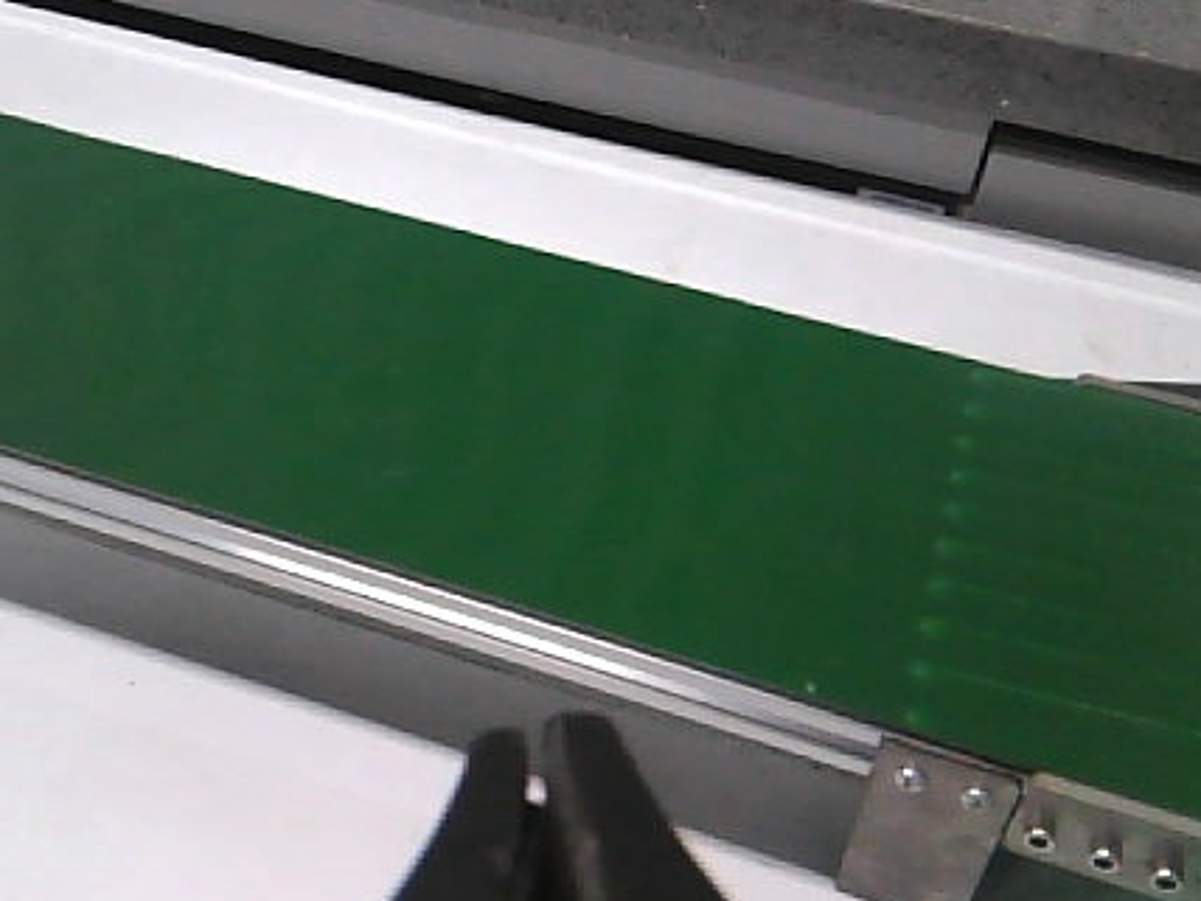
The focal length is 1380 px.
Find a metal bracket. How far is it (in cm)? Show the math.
Pixel: (935, 815)
Endpoints: (863, 810), (991, 852)
Size in the image = √((991 − 863)² + (852 − 810)²) = 135 px
True size ≈ 3.2 cm
Depth = focal length × true size / size in the image = 1380 × 3.2 / 135 = 32.7 cm
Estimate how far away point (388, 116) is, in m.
0.643
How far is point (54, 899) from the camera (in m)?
0.365
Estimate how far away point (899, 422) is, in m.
0.408
